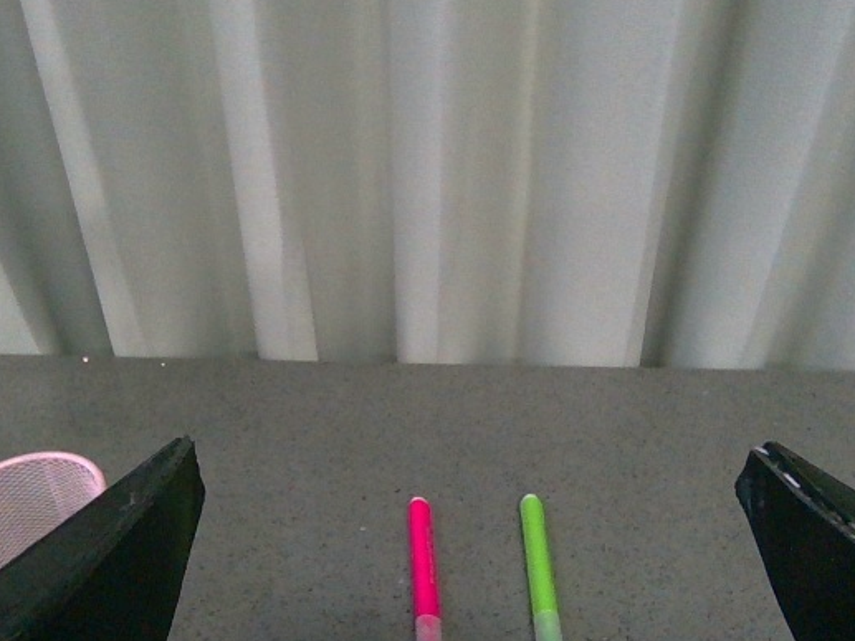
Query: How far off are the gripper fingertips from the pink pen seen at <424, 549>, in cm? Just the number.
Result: 36.4
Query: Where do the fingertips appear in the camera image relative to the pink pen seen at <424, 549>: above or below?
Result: above
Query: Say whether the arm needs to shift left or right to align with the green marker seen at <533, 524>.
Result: right
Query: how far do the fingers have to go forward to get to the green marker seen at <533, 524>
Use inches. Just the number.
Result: 9.7
